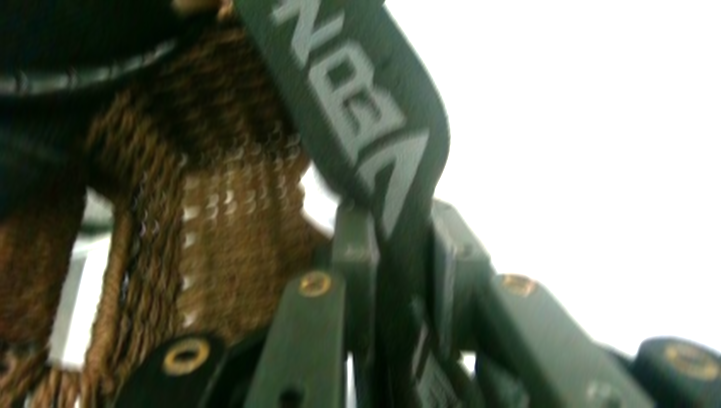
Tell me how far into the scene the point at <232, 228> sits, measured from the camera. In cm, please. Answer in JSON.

{"answer_cm": 25.2}

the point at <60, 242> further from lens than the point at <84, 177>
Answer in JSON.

{"answer": false}

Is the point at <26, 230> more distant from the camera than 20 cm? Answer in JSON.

{"answer": false}

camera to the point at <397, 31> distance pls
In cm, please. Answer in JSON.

{"answer_cm": 8.2}

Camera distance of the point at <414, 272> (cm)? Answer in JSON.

{"answer_cm": 7.9}

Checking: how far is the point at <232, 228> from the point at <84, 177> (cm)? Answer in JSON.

{"answer_cm": 9.6}

